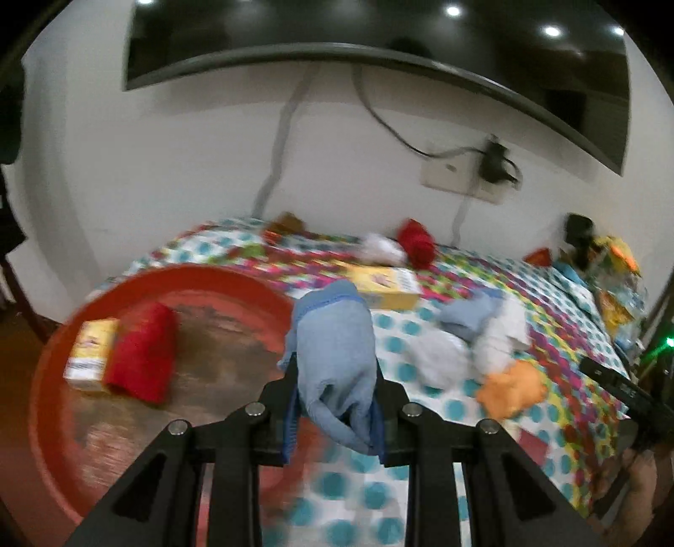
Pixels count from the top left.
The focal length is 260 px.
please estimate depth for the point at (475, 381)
23.5 centimeters
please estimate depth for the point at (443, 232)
46.3 centimeters
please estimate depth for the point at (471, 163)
36.8 centimeters
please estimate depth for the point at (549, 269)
46.3 centimeters
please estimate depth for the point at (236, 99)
32.1 centimeters
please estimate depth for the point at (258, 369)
23.3 centimeters
